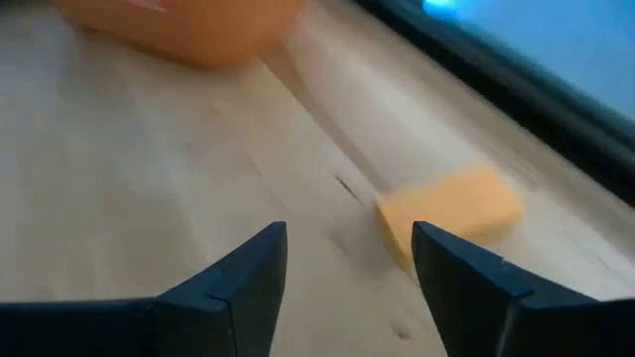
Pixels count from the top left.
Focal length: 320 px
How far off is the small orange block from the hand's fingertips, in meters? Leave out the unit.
0.055

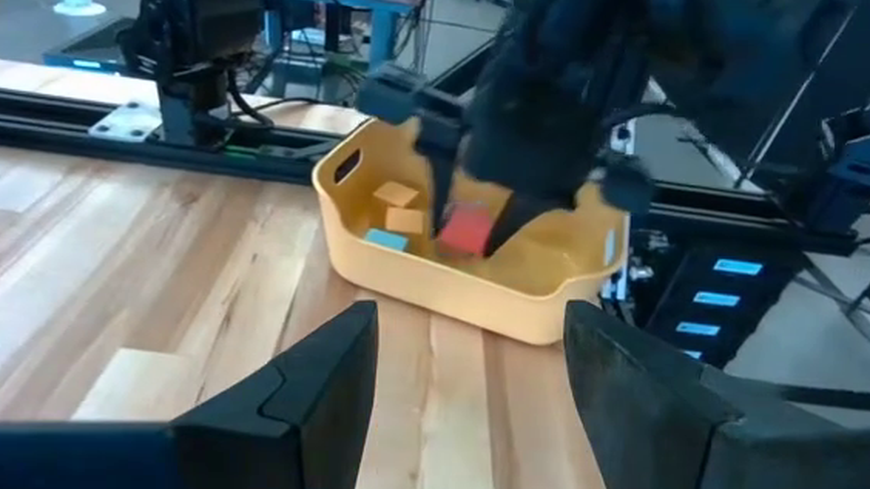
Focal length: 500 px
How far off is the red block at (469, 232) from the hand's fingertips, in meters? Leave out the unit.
0.244

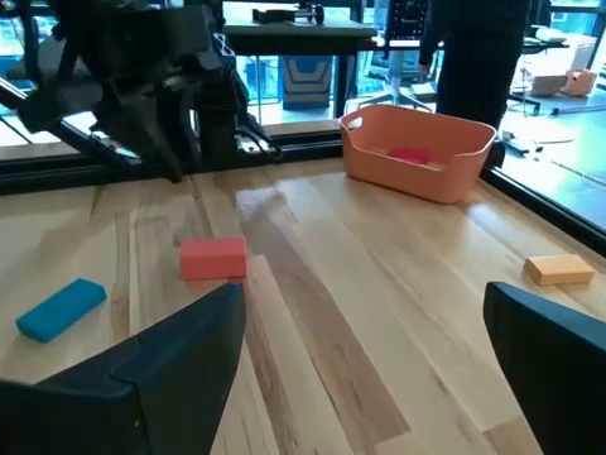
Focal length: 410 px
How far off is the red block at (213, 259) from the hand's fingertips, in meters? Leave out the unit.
0.303

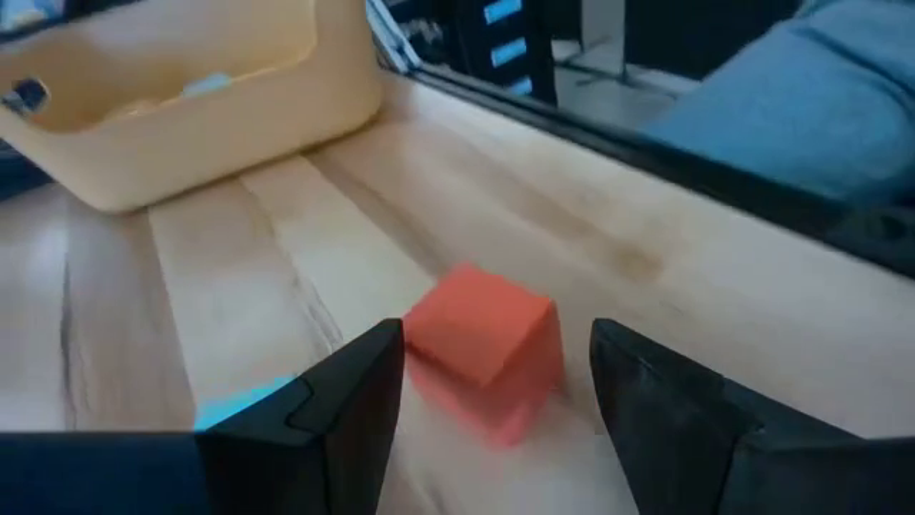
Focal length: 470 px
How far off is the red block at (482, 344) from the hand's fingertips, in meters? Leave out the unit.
0.008

